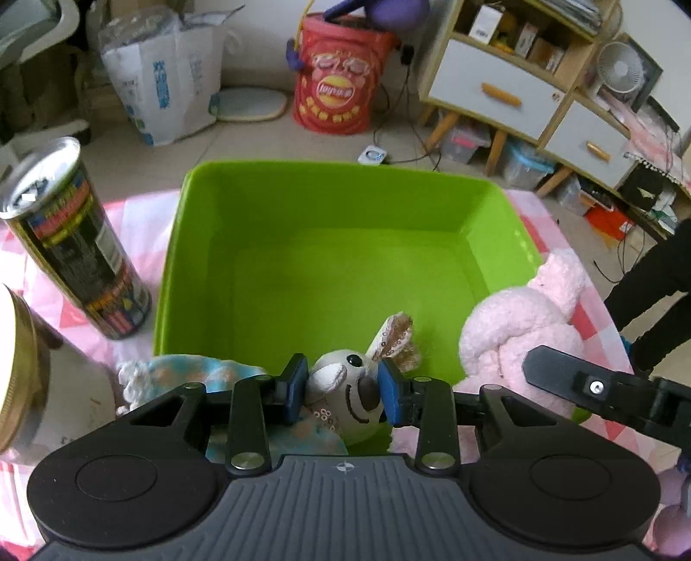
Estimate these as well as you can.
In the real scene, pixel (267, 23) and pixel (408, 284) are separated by 103.9 centimeters, point to point.
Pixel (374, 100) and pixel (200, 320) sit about 91.4 centimeters from each other.
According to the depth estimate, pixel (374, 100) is 84.8 centimeters from the camera.
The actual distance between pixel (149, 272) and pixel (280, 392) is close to 17.2 centimeters.
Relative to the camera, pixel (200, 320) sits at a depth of 17.2 centimeters.
